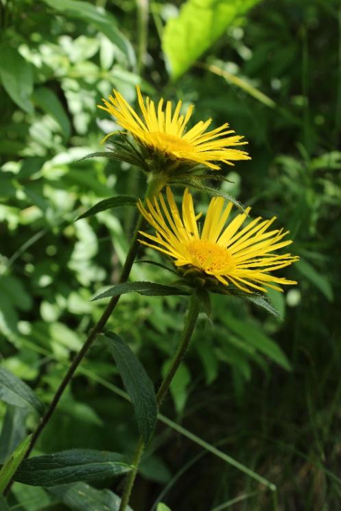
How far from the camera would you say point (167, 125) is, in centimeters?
Approx. 39.6 centimeters
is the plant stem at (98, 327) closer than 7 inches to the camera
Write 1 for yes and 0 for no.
0
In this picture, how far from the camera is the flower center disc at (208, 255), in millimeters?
Approx. 372 millimeters
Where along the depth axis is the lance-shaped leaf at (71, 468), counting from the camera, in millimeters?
Approx. 380 millimeters
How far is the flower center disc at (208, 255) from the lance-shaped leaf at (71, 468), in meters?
Approx. 0.098 meters
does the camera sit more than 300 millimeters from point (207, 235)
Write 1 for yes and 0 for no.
1
